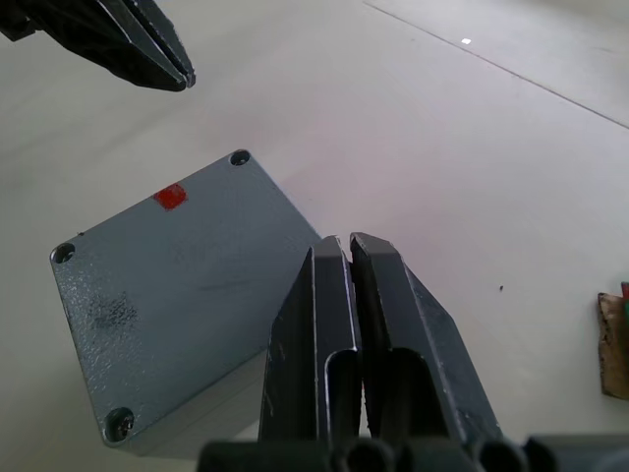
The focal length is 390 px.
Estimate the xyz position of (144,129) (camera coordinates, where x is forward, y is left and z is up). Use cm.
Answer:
(24.0, 10.8, 6.6)

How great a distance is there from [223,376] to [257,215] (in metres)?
0.048

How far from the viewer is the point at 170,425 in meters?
0.098

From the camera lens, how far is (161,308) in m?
0.105

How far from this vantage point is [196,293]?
106 millimetres

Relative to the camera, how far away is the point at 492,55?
25.2 centimetres

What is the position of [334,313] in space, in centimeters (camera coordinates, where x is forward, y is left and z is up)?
(6.9, -0.3, -1.4)

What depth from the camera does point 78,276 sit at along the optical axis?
115 mm

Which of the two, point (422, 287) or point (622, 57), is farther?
point (622, 57)

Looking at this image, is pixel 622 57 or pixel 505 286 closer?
pixel 505 286

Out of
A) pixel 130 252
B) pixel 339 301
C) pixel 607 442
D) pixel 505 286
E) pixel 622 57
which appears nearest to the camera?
pixel 607 442

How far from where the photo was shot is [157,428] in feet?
0.302

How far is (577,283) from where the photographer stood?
0.521 feet

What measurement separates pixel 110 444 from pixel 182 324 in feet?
0.101

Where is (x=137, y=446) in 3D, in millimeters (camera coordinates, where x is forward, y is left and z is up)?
(93, 44, -52)

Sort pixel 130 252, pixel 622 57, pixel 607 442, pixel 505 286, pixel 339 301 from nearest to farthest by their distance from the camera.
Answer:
1. pixel 607 442
2. pixel 339 301
3. pixel 130 252
4. pixel 505 286
5. pixel 622 57

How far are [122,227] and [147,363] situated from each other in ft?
0.161

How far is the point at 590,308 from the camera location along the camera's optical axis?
0.154 m

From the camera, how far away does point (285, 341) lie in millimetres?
67

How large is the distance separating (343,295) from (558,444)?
39 mm

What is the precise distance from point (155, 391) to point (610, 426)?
15.0cm

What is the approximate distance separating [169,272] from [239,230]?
0.024 metres
